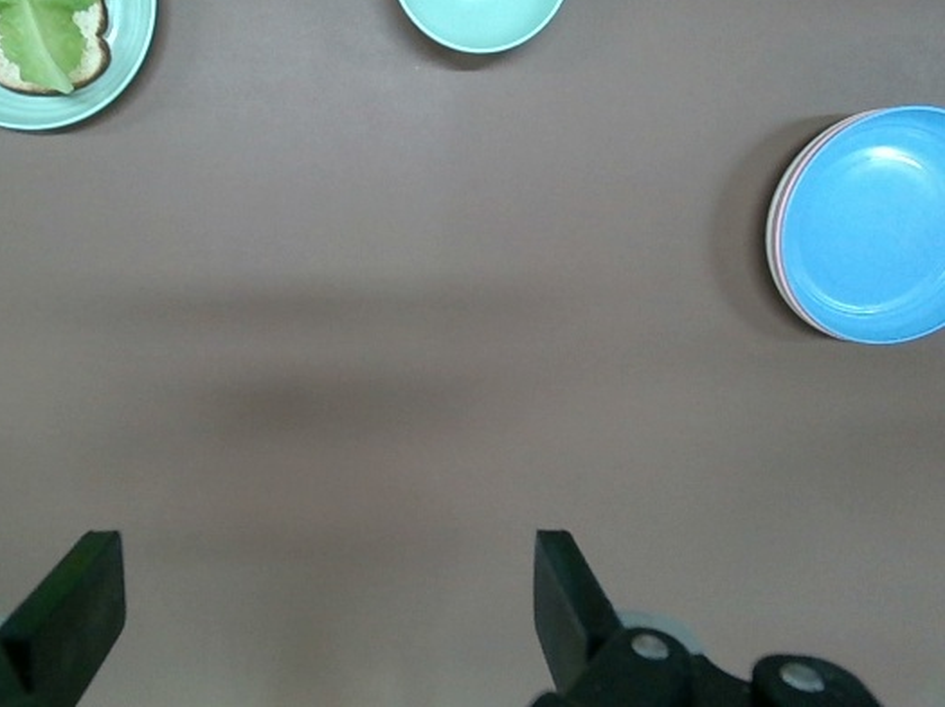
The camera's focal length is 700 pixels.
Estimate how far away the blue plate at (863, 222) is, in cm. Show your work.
Real span ≈ 18.9 cm
Opposite edges: (861, 117), (861, 340)
Apparent span = 340 − 117 = 223 px
Distance = focal length × real span / apparent span = 700 × 18.9 / 223 = 59.3 cm
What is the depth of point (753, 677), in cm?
10.0
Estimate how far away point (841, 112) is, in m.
0.59
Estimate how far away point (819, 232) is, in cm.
59.2
